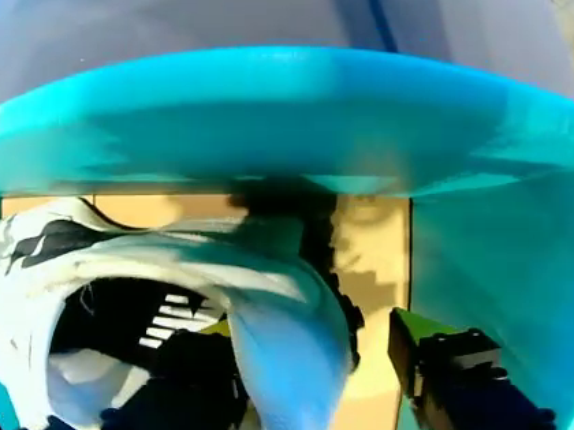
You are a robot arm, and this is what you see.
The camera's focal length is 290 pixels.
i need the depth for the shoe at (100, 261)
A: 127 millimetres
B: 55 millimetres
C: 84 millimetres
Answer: C: 84 millimetres
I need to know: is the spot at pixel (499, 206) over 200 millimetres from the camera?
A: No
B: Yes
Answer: A: No
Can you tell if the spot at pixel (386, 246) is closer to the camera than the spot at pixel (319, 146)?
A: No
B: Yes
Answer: A: No
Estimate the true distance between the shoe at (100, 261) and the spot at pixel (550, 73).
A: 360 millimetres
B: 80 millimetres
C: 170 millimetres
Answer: A: 360 millimetres
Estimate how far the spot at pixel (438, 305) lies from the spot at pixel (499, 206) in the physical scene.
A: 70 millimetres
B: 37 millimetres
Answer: A: 70 millimetres
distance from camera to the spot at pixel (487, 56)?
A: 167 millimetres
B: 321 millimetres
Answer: A: 167 millimetres
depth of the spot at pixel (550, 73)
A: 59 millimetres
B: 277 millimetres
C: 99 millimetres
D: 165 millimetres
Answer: D: 165 millimetres
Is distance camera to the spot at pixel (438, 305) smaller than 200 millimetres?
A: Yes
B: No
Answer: A: Yes
